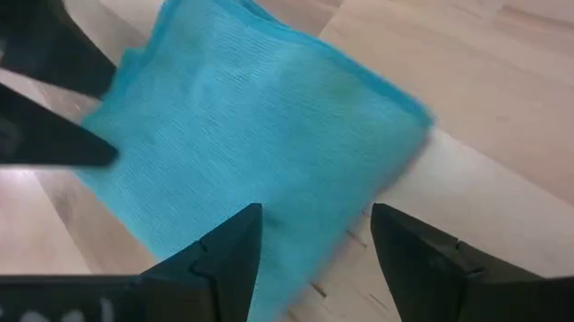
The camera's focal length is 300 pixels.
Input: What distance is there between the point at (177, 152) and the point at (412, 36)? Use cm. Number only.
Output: 12.0
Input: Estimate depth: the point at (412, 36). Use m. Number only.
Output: 0.129
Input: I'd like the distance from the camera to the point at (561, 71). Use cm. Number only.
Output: 10.5
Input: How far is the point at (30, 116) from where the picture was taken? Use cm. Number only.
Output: 11.9
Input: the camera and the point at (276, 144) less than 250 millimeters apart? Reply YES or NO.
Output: YES
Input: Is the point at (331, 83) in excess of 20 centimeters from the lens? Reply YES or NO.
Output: NO
